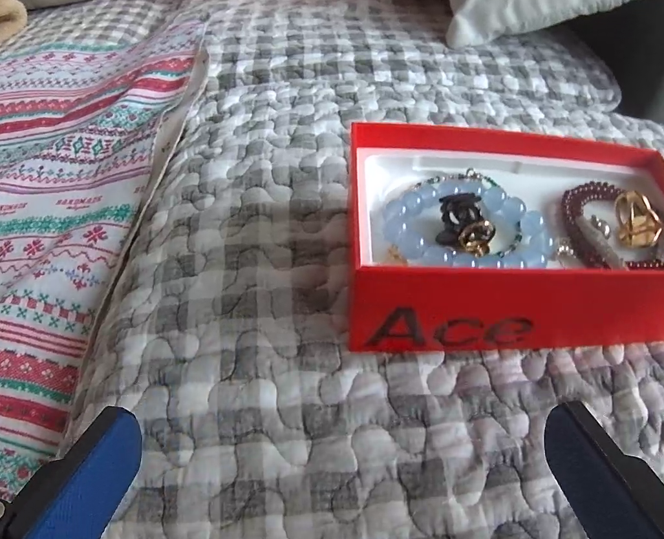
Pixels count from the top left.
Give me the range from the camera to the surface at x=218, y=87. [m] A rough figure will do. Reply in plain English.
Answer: From where the picture was taken, the surface at x=218, y=87 is about 0.40 m away.
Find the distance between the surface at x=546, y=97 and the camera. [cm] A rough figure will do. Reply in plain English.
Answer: The estimated depth of the surface at x=546, y=97 from the camera is 41 cm.
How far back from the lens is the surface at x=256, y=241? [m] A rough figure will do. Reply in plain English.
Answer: Looking through the camera, the surface at x=256, y=241 is about 0.25 m away.
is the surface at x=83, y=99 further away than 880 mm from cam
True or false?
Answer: False.
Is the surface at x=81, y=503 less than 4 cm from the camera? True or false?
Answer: False.
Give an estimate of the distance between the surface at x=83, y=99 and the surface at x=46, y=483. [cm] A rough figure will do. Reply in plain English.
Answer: From the surface at x=83, y=99 to the surface at x=46, y=483 it is 46 cm.
